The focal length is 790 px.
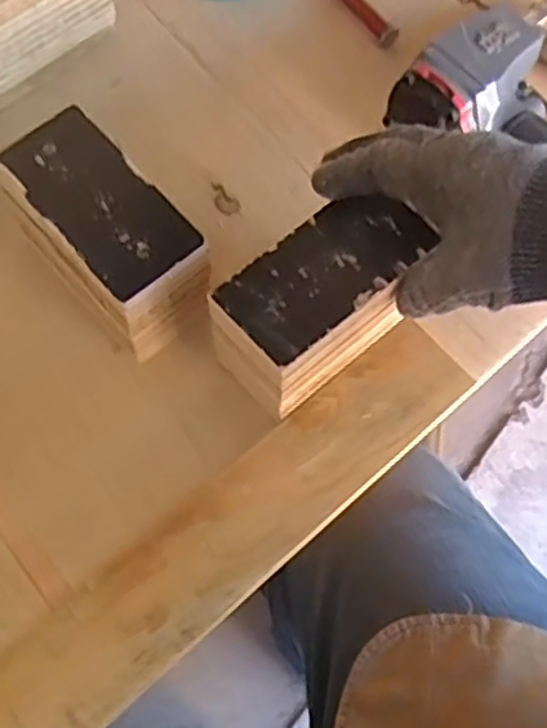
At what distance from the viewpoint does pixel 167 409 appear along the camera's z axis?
1.582 ft

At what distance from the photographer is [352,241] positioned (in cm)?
43.4

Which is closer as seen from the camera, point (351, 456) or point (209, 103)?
point (351, 456)

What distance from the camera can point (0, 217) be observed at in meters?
0.52

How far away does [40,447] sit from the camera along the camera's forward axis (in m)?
0.47

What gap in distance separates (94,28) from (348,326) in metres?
0.29

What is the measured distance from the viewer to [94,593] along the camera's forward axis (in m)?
0.42

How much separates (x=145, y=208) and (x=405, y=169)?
0.463ft

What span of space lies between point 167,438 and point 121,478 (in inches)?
1.41

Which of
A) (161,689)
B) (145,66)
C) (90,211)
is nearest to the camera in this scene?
(90,211)

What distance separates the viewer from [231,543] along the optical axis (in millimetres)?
435

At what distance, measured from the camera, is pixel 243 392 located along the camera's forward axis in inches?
19.03

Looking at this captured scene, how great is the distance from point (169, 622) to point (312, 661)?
0.512 feet

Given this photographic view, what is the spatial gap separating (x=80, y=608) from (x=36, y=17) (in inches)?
14.46

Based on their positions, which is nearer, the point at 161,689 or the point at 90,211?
the point at 90,211

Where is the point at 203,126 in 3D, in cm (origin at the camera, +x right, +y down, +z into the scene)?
(-4.9, -16.4, 55.9)

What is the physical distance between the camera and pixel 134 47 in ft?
1.89

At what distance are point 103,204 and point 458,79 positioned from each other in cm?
23.7

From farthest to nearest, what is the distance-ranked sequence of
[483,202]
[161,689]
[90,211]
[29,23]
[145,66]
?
1. [161,689]
2. [145,66]
3. [29,23]
4. [90,211]
5. [483,202]

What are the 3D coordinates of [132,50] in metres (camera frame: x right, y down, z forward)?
(-0.100, -0.220, 0.574)

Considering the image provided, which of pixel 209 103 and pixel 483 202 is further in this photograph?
pixel 209 103

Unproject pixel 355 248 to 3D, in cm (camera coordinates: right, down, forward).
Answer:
(4.4, -6.2, 43.3)

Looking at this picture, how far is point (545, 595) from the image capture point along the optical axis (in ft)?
1.69
